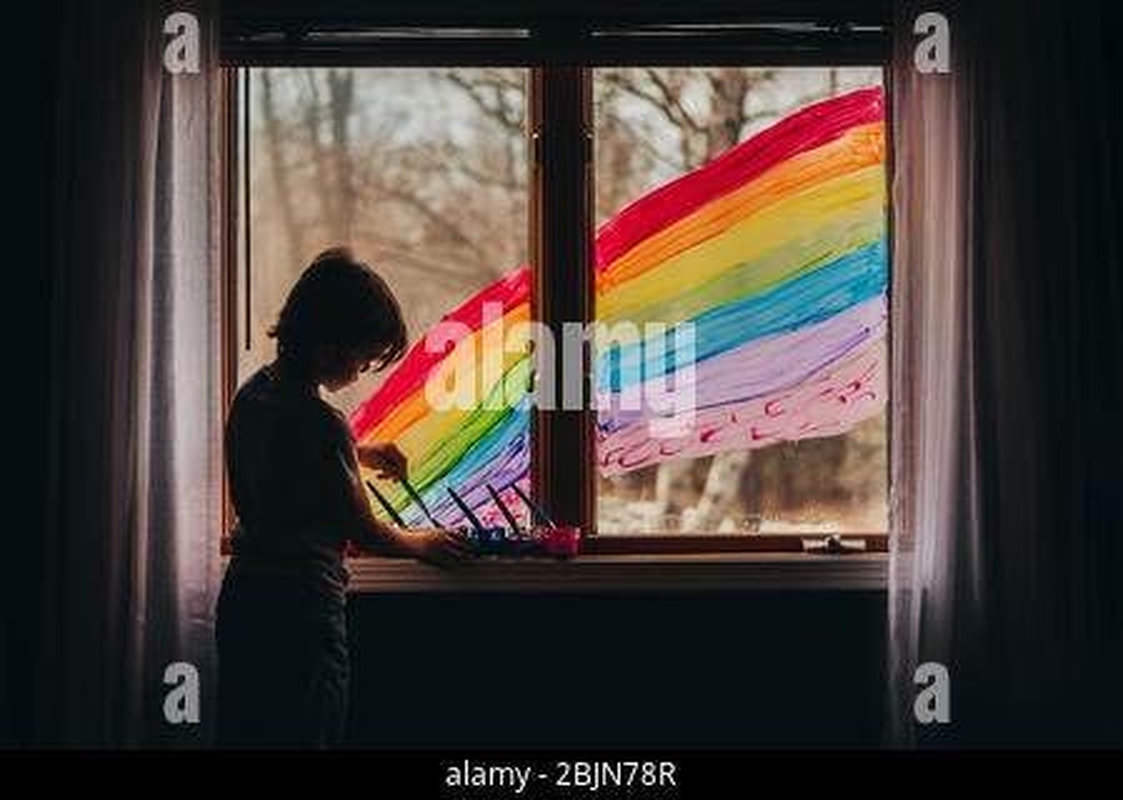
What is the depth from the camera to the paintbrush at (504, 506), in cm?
279.6
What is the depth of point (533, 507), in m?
2.80
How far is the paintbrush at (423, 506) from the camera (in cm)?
279.9
